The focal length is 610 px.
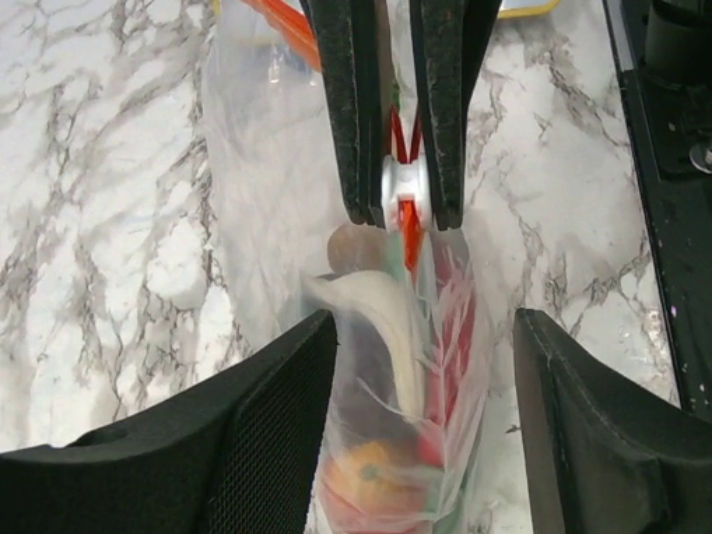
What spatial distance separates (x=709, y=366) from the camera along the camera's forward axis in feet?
1.030

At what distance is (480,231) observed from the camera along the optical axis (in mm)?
404

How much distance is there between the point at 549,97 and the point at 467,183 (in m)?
0.100

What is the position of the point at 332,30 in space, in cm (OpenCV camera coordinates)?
(-0.4, -4.1, 10.5)

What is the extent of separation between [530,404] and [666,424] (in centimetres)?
4.5

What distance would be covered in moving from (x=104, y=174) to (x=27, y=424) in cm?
21.1

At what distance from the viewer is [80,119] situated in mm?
593

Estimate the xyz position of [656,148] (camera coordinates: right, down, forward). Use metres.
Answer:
(0.206, -0.081, 0.388)

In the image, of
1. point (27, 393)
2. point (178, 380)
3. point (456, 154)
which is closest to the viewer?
point (456, 154)

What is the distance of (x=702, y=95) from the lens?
391 mm

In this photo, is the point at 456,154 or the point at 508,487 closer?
the point at 456,154

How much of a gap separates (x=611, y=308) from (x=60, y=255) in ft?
1.351

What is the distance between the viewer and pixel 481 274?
387 mm

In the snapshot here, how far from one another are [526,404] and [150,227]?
423mm

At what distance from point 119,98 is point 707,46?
50.1 centimetres

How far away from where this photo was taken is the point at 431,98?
10.6cm

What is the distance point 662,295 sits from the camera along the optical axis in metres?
0.345

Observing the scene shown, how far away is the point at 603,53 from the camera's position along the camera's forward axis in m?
0.454

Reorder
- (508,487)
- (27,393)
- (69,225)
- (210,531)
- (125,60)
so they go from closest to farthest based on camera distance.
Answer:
(210,531), (508,487), (27,393), (69,225), (125,60)

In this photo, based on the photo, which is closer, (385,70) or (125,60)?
(385,70)

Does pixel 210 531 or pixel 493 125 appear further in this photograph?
pixel 493 125

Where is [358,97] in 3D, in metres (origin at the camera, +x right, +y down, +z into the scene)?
(0.001, -0.030, 0.109)

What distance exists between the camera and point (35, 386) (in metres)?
0.447
